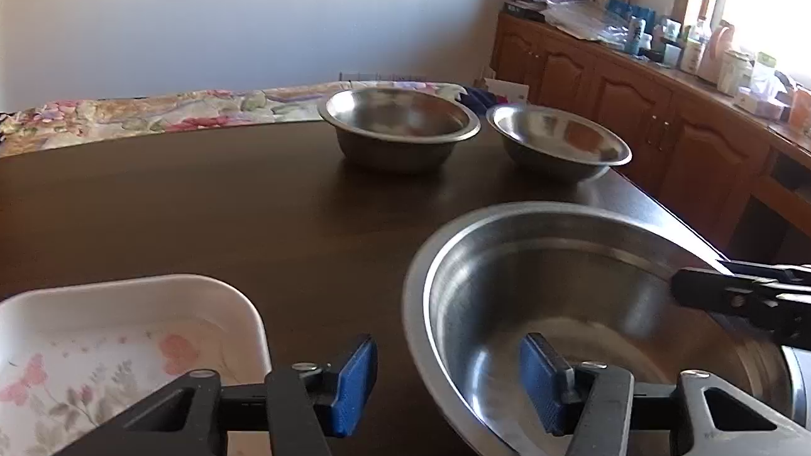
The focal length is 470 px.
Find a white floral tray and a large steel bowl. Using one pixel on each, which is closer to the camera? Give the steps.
White floral tray: pixel (89, 349), depth ≈ 15.6 cm
Large steel bowl: pixel (379, 139), depth ≈ 32.3 cm
Depths: 15.6 < 32.3
Closer: white floral tray
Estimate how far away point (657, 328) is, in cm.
19.5
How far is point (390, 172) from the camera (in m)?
0.359
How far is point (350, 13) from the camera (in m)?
1.881
